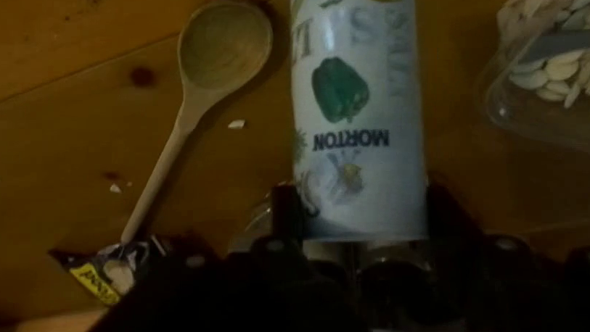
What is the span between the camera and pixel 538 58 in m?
0.282

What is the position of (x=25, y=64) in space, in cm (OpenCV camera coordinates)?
(-18.1, -6.8, 34.6)

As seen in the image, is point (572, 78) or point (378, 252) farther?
point (572, 78)

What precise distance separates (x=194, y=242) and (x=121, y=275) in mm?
73

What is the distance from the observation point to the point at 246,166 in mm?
424

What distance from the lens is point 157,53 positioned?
0.337m

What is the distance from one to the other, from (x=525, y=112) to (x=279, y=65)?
14.8 centimetres

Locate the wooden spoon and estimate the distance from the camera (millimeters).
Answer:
[213,67], 335 millimeters

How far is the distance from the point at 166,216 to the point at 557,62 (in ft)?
1.103

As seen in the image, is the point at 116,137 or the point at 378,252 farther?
the point at 116,137

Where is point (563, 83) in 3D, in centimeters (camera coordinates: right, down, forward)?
(14.4, -4.5, 29.4)

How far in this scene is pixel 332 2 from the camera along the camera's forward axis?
15.2cm

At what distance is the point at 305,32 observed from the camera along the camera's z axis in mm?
158

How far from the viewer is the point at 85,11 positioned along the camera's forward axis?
313mm

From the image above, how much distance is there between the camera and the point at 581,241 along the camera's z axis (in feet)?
1.622

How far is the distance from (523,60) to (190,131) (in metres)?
0.216

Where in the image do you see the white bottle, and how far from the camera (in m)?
(357, 82), 0.150 m

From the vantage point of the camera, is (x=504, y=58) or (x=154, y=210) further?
(x=154, y=210)

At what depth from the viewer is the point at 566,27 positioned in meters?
0.273
